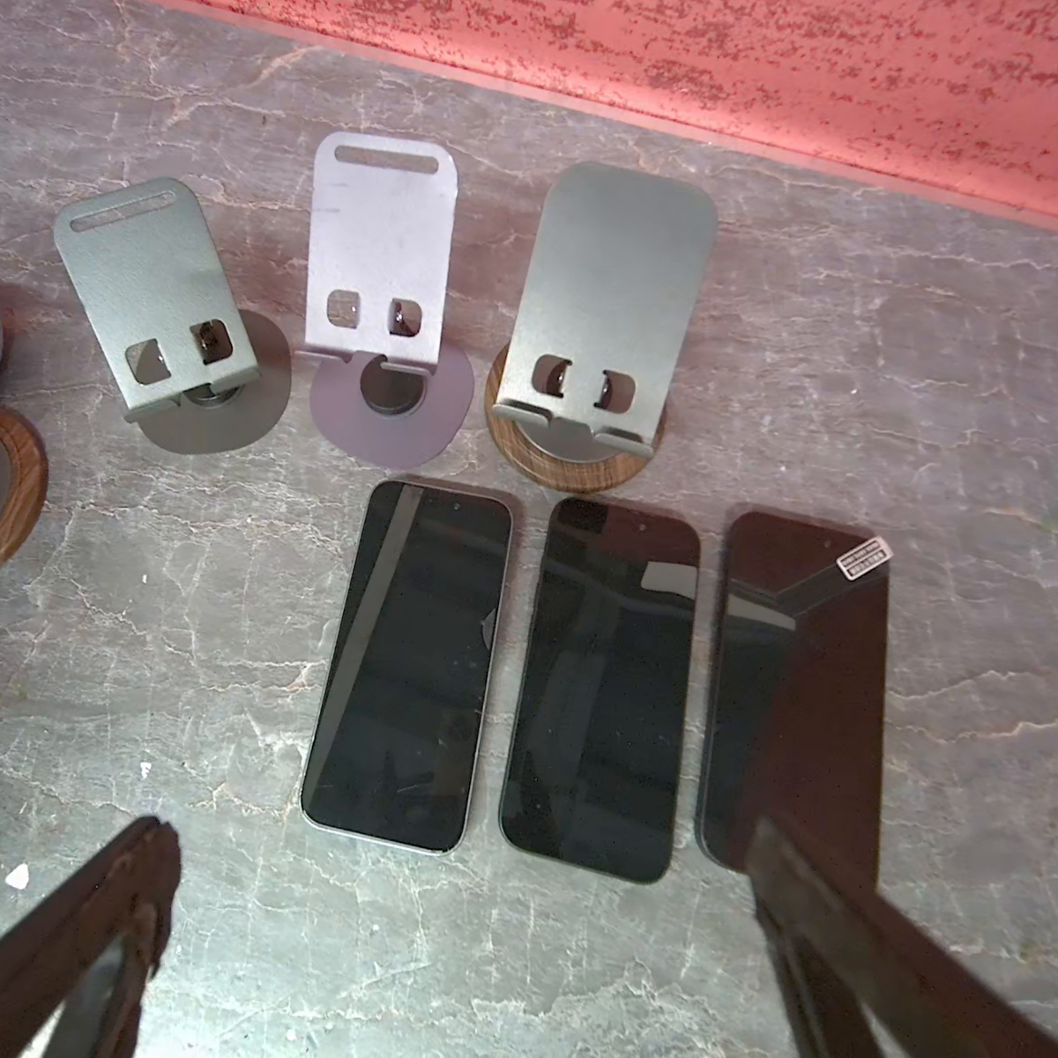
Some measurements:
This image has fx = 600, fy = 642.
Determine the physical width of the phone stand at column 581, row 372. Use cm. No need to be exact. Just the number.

7

